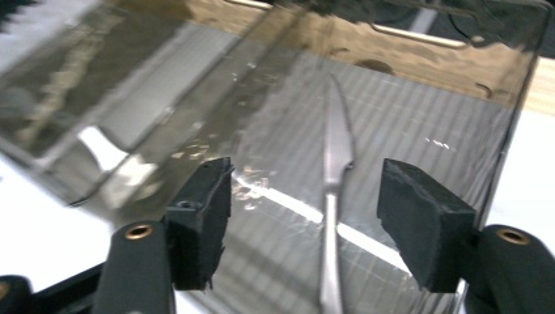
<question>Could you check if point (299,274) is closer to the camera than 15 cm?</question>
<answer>No</answer>
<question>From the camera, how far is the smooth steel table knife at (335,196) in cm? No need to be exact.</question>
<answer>The smooth steel table knife at (335,196) sits about 21 cm away.</answer>
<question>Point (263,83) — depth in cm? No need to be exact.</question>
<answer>Depth: 25 cm.</answer>
